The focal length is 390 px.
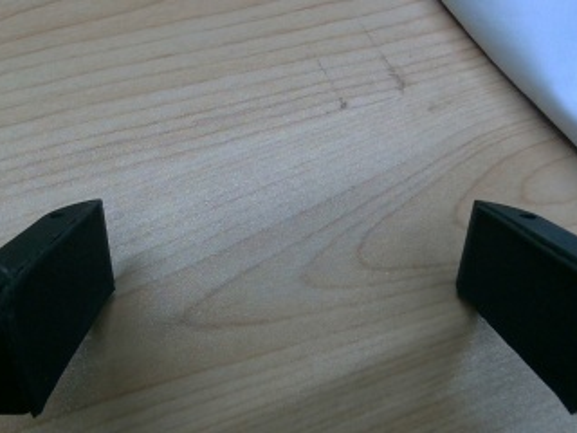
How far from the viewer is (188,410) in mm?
84

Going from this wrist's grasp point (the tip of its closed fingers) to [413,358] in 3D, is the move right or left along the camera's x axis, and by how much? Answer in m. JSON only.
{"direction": "right", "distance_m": 0.029}

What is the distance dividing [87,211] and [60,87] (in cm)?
6.4

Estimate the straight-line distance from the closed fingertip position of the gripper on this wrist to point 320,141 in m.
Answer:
0.030

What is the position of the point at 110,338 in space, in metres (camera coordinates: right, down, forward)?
(-0.042, 0.029, 0.088)

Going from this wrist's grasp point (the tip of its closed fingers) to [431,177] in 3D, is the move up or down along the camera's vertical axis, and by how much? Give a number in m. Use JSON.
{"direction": "up", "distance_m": 0.017}

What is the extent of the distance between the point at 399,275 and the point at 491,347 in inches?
1.02

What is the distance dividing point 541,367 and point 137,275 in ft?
0.277

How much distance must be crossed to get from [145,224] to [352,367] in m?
0.062

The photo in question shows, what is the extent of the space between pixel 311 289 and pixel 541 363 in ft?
0.154

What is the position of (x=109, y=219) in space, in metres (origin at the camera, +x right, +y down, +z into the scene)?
(-0.048, 0.001, 0.101)

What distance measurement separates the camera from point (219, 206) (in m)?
0.104

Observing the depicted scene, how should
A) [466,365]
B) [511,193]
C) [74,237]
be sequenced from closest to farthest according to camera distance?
[74,237] < [466,365] < [511,193]

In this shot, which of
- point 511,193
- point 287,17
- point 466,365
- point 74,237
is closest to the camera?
point 74,237

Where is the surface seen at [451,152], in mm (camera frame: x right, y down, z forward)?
(47, -19, 119)

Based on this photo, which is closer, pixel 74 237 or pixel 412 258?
pixel 74 237

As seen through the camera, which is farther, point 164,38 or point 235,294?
point 164,38

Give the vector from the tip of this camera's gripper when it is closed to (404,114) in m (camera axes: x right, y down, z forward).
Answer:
(0.035, -0.038, 0.010)

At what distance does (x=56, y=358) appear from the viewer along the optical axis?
6.7 centimetres

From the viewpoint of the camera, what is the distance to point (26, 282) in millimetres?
58

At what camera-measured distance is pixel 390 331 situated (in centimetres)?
9.5

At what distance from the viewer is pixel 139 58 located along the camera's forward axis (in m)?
0.124

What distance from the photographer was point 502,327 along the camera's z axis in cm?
7.8

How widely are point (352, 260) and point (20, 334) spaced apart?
0.073 meters

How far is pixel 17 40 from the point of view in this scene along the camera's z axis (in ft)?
0.404

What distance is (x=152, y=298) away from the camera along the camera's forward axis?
0.093 m

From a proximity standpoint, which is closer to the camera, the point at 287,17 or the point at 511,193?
the point at 511,193
